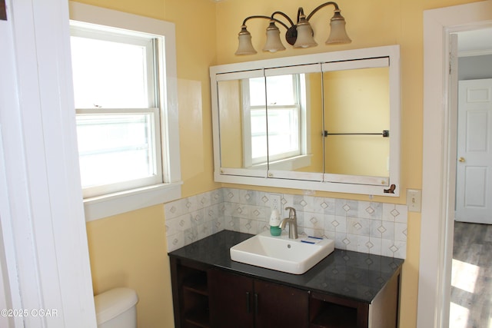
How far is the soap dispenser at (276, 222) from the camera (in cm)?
252.5
